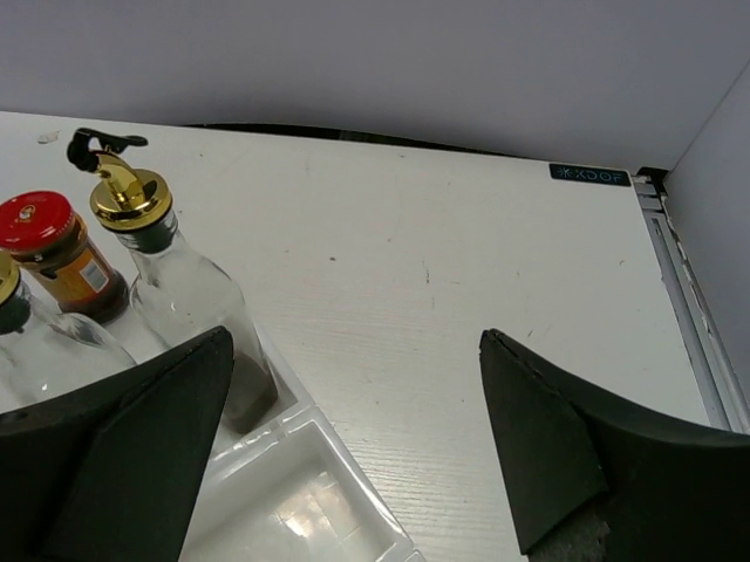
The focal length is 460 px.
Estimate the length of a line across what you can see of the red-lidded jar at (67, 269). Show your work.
True span ≈ 14.2 cm
Opposite edges: (14, 197), (106, 321)
Apparent span = sqrt((106 - 14)^2 + (321 - 197)^2) = 154 px
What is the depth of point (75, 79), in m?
0.65
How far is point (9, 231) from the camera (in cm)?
37.3
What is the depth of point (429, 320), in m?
0.49
